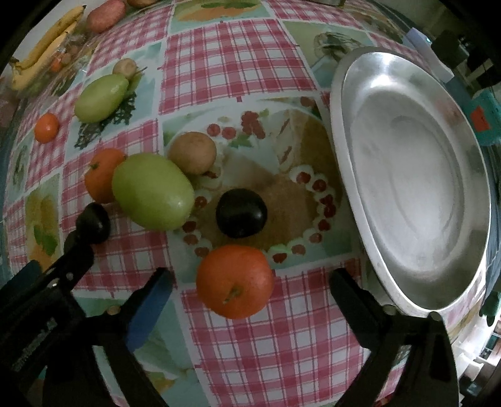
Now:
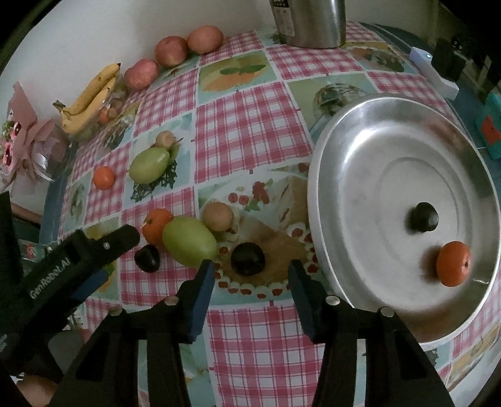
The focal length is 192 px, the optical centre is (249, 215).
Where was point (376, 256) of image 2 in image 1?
[390, 213]
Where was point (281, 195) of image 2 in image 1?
[281, 130]
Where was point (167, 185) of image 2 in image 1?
[122, 121]
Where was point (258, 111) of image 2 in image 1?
[248, 40]
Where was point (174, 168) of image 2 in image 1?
[132, 101]
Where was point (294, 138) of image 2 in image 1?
[293, 70]
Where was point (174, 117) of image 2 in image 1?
[139, 48]
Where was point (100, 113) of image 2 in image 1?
[53, 60]
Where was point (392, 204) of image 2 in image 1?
[401, 159]
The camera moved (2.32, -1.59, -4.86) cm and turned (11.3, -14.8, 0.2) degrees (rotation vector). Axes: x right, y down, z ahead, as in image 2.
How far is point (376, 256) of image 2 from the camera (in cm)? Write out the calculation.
Same point in image 1: (390, 213)
Lens distortion: too large to triangulate
Depth by eye ≈ 12.8 cm
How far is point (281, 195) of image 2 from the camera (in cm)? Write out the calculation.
Same point in image 1: (281, 130)
Lens distortion: too large to triangulate
Depth by eye ≈ 16.4 cm
